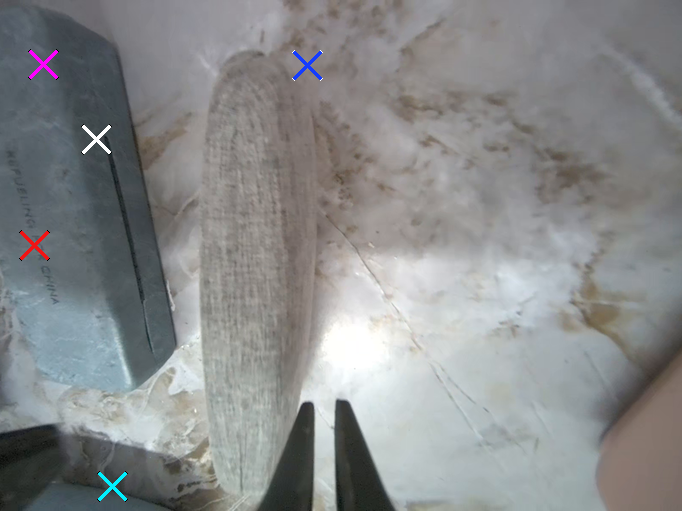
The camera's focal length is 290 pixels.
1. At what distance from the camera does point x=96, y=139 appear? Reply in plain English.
Depth: 0.120 m.
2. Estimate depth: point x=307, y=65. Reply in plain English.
Roughly 0.121 m.
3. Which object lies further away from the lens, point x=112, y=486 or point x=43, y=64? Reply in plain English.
Looks like point x=112, y=486.
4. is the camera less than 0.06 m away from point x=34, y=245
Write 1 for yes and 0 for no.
0
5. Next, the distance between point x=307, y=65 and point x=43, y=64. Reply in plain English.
Just about 0.102 m.
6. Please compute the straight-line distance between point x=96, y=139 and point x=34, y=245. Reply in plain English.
It's about 0.056 m.
